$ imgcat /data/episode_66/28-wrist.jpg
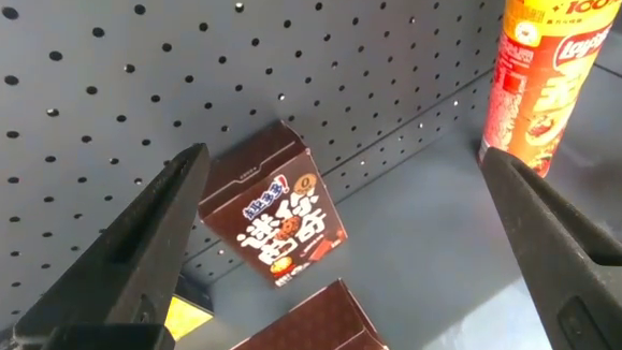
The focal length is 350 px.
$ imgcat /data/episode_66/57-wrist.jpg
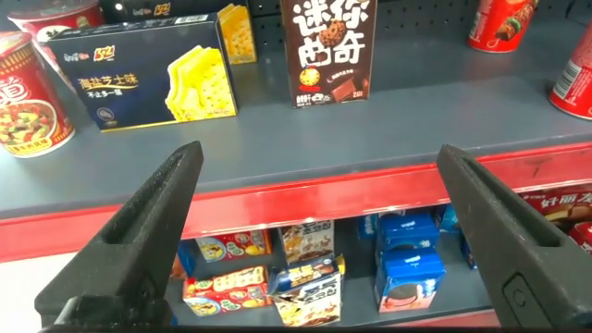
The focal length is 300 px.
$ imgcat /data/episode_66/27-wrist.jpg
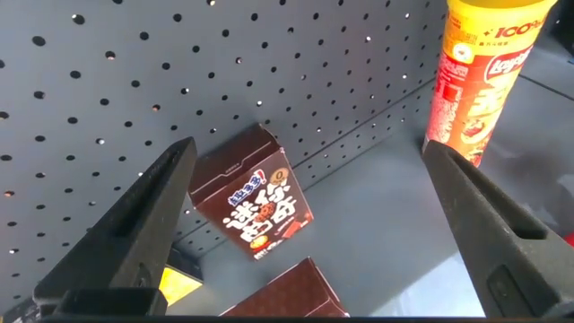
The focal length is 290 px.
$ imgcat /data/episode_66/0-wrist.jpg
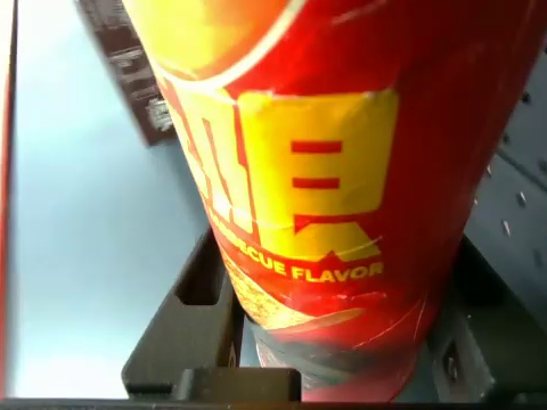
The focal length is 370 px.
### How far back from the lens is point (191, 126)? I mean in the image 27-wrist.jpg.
I'd say 25.7 cm.

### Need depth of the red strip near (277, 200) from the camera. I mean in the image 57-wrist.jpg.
The depth is 25.5 cm.

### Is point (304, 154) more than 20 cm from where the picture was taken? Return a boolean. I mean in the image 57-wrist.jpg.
true

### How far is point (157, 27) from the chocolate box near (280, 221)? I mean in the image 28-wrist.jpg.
It comes to 16.5 cm.

